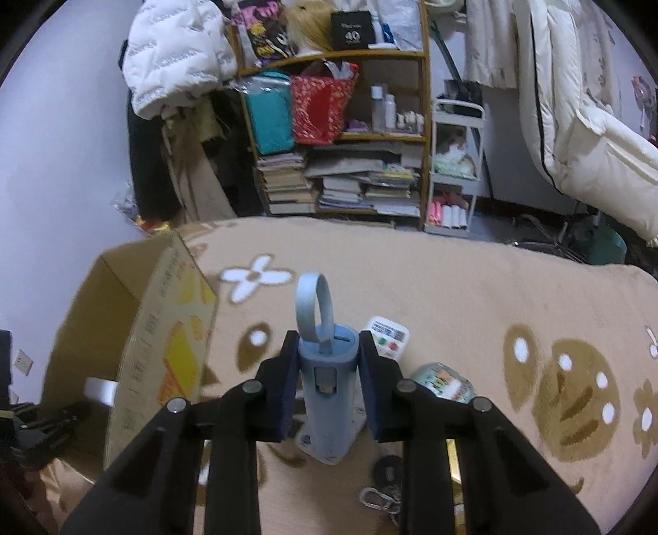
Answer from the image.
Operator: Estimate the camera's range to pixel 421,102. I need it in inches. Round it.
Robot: Close to 33 in.
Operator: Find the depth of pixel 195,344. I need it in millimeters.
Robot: I'd say 225 mm.
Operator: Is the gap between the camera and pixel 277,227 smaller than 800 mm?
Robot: yes
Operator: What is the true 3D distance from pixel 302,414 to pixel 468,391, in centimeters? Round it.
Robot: ~14 cm
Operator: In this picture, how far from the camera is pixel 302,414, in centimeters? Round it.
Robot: Approximately 20 cm.
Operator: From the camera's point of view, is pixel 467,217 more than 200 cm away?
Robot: no
